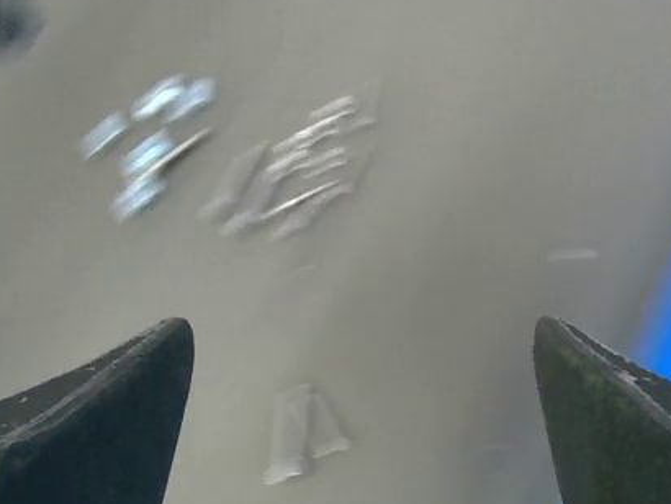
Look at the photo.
Along the camera's viewing axis, the surface at (7, 229) is 0.48 m out.
Between the surface at (223, 385) and the surface at (63, 223), the one that lies farther from the camera is the surface at (63, 223).
Comparing how far the surface at (643, 148) and the surface at (229, 256) are from the camera, the nearer is the surface at (643, 148).
The z-distance from the camera to the surface at (491, 478) is 0.31 m.
Looking through the camera, the surface at (578, 151) is about 0.34 m away.
